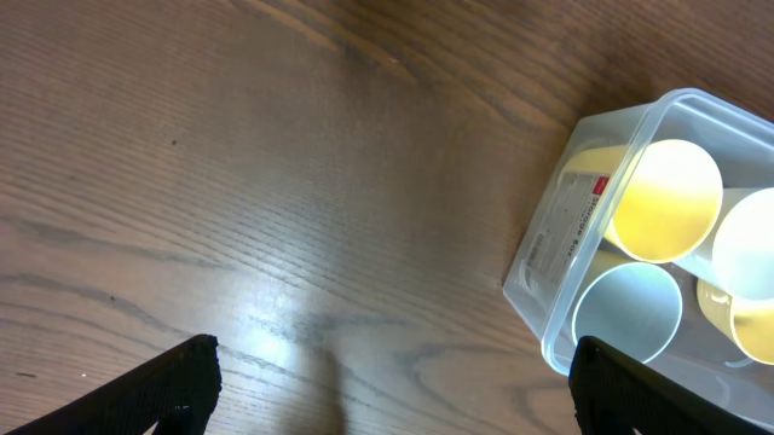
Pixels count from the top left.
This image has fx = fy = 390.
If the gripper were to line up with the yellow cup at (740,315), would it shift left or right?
right

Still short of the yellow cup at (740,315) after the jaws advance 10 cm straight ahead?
Yes.

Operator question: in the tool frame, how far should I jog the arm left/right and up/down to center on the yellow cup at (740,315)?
28.3 cm to the right and 13.6 cm down.

